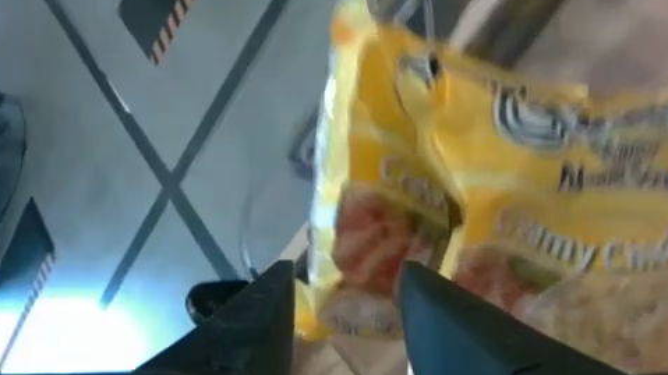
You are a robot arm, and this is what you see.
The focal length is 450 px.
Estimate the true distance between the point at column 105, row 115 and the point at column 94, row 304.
0.88 meters.
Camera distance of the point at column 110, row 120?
2.04 meters.
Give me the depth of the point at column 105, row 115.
2.07 meters.
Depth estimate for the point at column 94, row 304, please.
1.97 meters.
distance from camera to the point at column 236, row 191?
1.53 meters.
